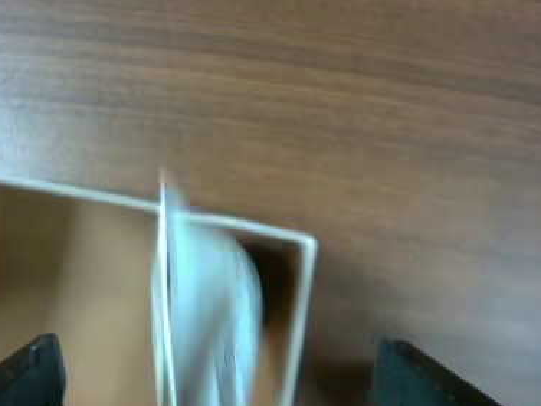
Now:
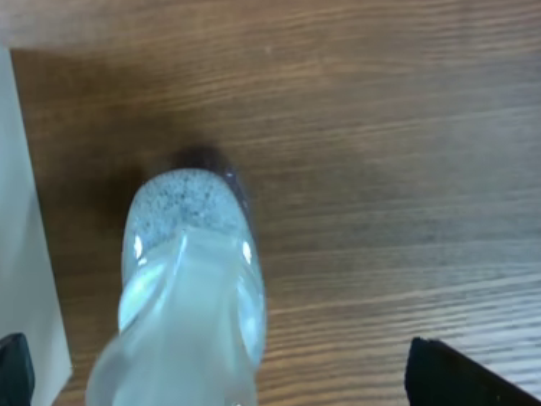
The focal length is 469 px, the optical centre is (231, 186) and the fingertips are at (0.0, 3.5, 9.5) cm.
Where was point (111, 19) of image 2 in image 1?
[378, 239]
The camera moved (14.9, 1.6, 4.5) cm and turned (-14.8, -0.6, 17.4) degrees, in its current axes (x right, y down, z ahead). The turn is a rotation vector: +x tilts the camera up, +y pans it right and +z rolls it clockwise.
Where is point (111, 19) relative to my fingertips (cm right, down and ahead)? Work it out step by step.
In image 1: (378, 239)
Lens distortion: small
Without the rotation = (378, 239) rotated by (14.8, 0.6, -17.4) degrees = (377, 71)
Disparity in x = 377 − 111 = 266 px
Pixels from centre = 377 − 231 = 146 px
Depth = (focal length × move right − pixels from centre × move ahead) / disparity = (469 × 14.9 − 146 × 4.5) / 266 = (6988.1 − 657) / 266 = 6331.1 / 266 = 23.8 cm
Right of the camera = (x − centre x) × depth / focal length = (111 − 231) × 23.8 / 469 = -6.1 cm
Down from the camera = (y − centre y) × depth / focal length = (19 − 186) × 23.8 / 469 = -8.5 cm
From the fingertips = (right, down, depth) − fingertips = (-6.1, -8.5, 23.8) − (0.0, 3.5, 9.5) = (-6.1, -12.0, 14.3) cm
Between the fingers? no
